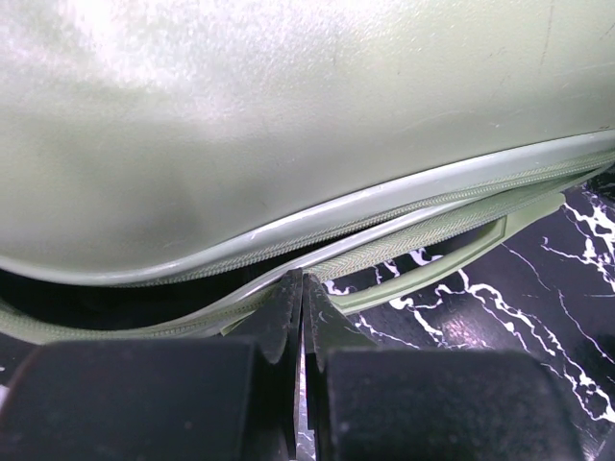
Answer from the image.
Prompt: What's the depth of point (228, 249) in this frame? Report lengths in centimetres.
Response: 12.8

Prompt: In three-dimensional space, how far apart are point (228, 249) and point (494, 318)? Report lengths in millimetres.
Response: 237

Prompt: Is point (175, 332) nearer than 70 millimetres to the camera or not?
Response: no

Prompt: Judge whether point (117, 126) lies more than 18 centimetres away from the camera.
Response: no

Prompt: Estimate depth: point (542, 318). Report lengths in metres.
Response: 0.291

